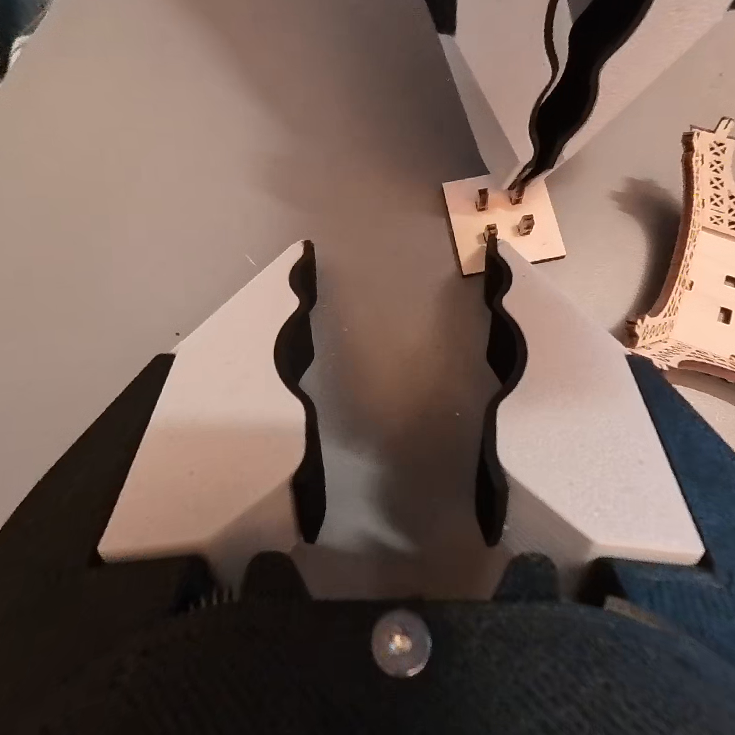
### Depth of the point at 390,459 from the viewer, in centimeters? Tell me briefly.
The point at 390,459 sits 14.7 cm from the camera.

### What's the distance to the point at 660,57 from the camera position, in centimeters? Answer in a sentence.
The distance from the camera to the point at 660,57 is 9.7 cm.

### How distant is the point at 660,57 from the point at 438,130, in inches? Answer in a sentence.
In the real scene, the point at 438,130 and the point at 660,57 are separated by 3.0 in, point to point.

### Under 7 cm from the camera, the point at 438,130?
No.

